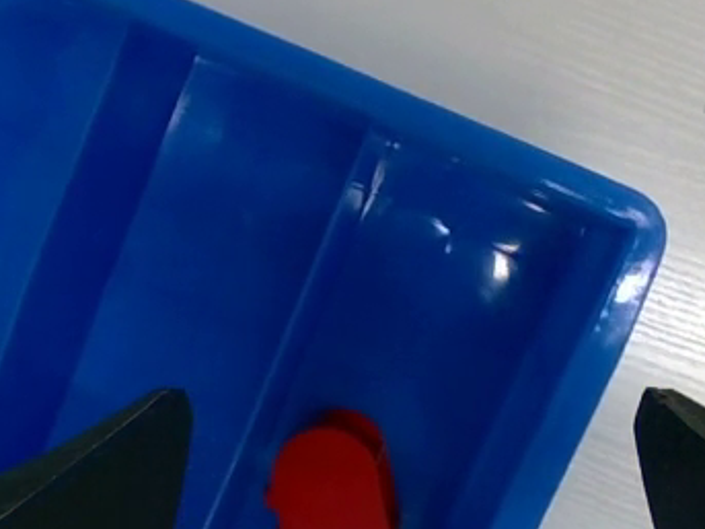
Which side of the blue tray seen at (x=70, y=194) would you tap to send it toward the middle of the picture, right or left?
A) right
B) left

B) left

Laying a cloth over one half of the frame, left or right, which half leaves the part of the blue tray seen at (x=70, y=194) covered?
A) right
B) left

B) left

